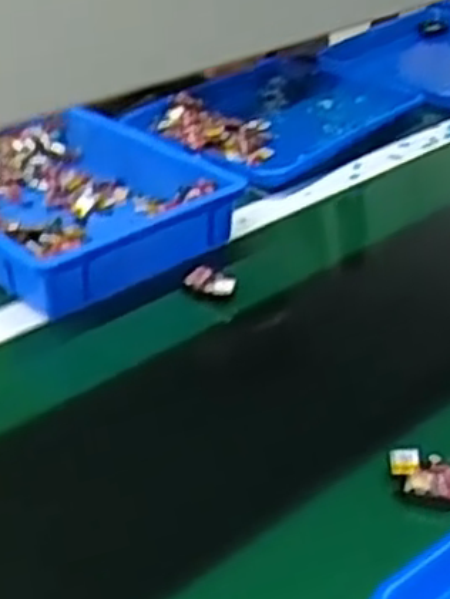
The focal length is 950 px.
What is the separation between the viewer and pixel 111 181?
1031mm

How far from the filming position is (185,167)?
103.3 centimetres

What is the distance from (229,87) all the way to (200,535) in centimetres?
62.4

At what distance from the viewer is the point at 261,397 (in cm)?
136.9

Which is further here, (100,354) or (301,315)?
(301,315)

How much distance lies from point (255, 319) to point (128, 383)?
20.6cm

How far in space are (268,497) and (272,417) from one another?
11.5 centimetres

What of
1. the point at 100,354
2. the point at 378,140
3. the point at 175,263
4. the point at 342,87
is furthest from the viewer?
the point at 342,87

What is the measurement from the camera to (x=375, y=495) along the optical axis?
653mm

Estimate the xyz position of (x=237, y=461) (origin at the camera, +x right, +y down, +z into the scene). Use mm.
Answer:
(17, 231, 1336)

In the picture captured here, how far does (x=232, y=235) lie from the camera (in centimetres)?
97.0

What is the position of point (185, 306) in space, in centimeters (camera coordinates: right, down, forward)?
(-3.5, 0.7, 85.3)

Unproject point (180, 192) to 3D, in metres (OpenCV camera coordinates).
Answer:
(-0.044, -0.104, 0.961)

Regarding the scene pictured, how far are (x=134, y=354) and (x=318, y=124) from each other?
1.641ft

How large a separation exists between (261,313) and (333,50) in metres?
0.415

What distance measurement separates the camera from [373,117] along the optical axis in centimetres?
119.2

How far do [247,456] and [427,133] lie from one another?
50.2 cm

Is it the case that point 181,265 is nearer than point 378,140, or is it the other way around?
point 181,265

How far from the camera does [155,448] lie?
4.394 feet

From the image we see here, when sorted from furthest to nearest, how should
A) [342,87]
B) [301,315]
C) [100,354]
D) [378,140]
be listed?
[301,315] > [342,87] > [378,140] > [100,354]

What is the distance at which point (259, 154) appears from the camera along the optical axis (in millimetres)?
1106

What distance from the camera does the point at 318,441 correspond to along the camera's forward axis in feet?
4.384

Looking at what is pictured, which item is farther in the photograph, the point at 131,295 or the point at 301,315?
the point at 301,315
